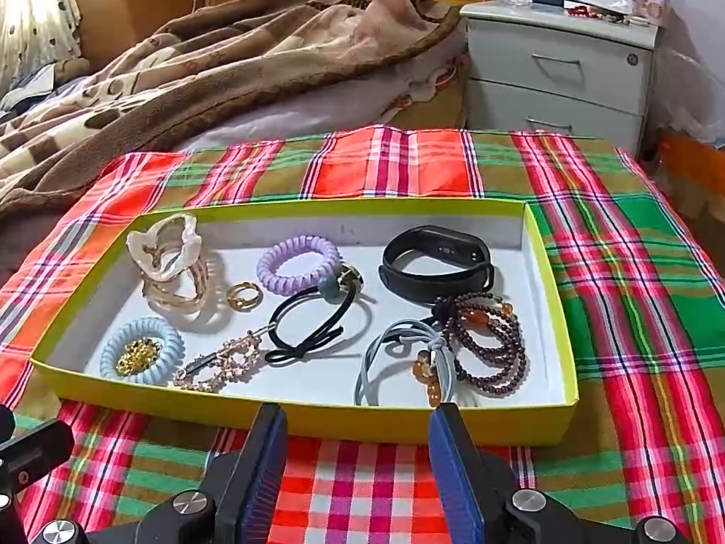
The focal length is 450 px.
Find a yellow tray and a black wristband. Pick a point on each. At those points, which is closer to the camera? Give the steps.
Yellow tray: pixel (315, 389), depth ≈ 21.5 cm
Black wristband: pixel (445, 244), depth ≈ 26.8 cm
Compare the depths: 21.5 < 26.8
Answer: yellow tray
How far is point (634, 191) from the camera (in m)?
0.317
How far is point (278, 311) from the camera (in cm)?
25.2
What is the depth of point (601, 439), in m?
0.176
